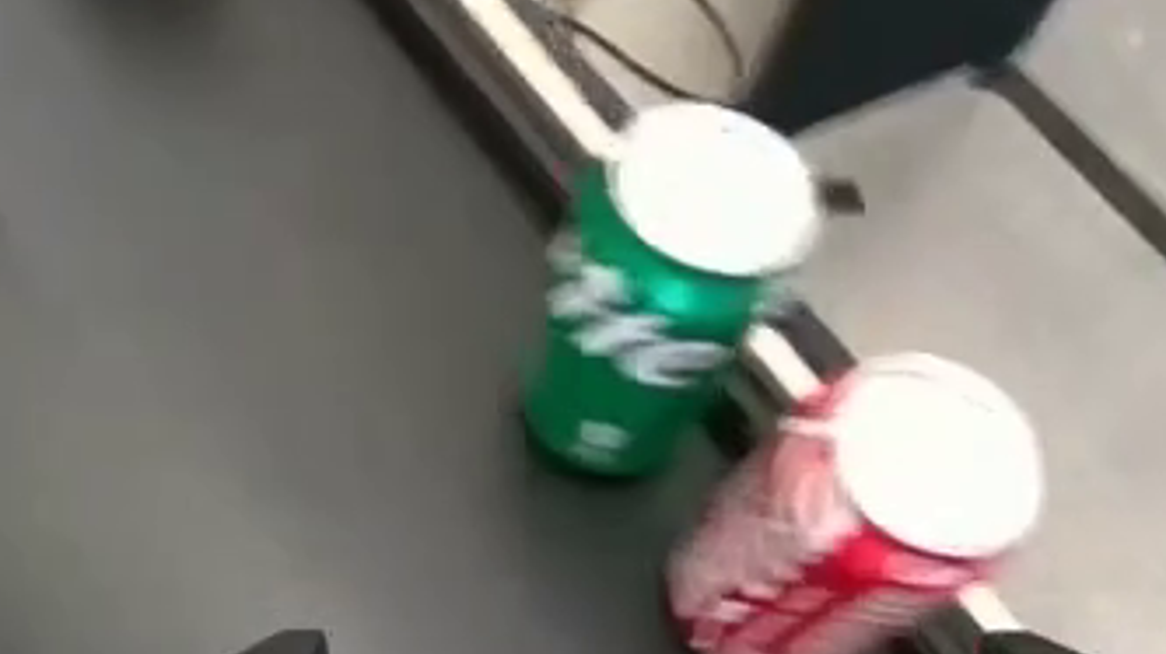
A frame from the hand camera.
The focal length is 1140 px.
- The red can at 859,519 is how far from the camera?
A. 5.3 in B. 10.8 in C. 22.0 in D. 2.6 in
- B
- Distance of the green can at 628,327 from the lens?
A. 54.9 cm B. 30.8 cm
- B
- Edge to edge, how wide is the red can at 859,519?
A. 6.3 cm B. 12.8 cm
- A
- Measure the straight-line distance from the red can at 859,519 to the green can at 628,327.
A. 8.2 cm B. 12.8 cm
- A
